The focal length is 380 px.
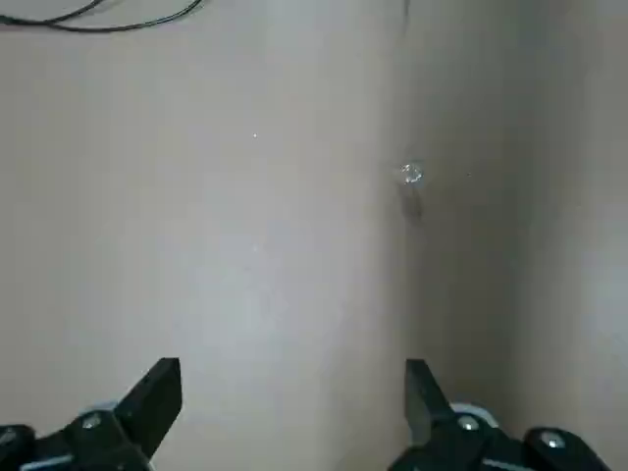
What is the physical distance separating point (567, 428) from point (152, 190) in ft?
2.57

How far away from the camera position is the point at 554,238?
589mm

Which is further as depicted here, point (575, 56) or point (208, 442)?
point (208, 442)

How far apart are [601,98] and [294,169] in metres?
0.47

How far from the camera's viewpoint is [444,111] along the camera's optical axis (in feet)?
1.88

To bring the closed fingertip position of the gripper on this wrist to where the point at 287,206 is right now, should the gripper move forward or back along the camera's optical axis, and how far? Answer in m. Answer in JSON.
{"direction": "forward", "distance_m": 0.444}

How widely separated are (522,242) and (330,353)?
35.2cm

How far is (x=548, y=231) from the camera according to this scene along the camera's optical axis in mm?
588

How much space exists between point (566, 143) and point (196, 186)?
57.3 cm

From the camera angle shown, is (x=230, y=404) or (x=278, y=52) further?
(x=230, y=404)

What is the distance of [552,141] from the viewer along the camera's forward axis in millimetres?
572

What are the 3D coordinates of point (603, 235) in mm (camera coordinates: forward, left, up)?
(586, -448, 9)

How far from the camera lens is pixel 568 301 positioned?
0.60m

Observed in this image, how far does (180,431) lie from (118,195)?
0.41m

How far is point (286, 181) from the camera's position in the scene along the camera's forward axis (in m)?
0.59

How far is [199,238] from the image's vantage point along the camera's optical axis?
0.61 m

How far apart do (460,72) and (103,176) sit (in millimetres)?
577

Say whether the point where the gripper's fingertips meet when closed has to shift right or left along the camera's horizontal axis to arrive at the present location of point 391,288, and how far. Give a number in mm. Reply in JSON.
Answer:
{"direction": "right", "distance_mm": 128}

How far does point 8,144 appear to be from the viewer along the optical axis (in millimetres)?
605

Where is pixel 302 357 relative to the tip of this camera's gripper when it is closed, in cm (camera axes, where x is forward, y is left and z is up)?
(47.1, 1.3, -14.2)

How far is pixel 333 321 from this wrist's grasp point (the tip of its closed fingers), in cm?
47.0

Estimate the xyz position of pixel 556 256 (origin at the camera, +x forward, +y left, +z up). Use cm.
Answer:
(59.2, -37.8, -2.5)

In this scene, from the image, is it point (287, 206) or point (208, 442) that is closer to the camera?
point (287, 206)

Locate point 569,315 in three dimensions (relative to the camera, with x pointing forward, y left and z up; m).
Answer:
(0.603, -0.406, -0.119)

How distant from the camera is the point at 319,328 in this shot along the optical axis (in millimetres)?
620
